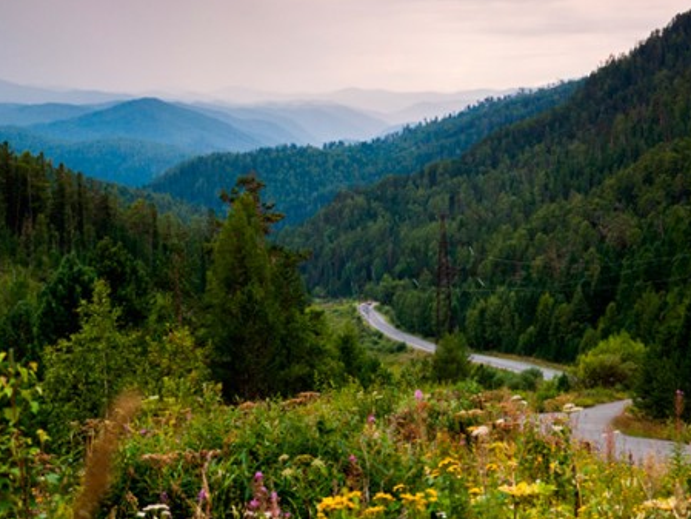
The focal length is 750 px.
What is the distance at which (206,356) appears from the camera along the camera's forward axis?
31.6 meters

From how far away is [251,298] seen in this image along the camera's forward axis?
104ft

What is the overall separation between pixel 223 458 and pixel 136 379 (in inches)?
623

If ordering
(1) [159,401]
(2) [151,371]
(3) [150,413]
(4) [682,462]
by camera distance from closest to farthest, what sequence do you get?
(4) [682,462] < (3) [150,413] < (1) [159,401] < (2) [151,371]

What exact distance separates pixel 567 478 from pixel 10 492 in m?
4.81

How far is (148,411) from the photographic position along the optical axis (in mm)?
13487

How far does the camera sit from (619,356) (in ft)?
179

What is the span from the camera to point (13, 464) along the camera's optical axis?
3946mm

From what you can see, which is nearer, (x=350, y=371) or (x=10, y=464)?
(x=10, y=464)

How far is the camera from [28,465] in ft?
12.9

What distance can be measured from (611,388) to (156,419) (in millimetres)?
43667

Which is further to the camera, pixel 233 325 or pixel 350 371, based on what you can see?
pixel 350 371

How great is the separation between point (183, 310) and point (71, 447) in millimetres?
47664

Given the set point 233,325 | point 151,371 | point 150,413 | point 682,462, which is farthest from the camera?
point 233,325

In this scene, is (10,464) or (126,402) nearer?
(126,402)

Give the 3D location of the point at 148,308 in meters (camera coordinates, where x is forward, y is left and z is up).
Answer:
(34.58, 8.85, -2.20)

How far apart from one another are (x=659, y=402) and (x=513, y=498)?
29.2m

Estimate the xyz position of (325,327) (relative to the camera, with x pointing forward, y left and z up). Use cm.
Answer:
(4724, 122, -420)

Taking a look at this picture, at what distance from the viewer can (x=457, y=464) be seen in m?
6.58

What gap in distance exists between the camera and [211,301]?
3261 centimetres

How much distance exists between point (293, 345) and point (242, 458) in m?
28.2

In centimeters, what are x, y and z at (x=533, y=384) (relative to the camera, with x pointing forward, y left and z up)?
(6583, -1651, -1094)

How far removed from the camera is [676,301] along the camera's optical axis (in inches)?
2366
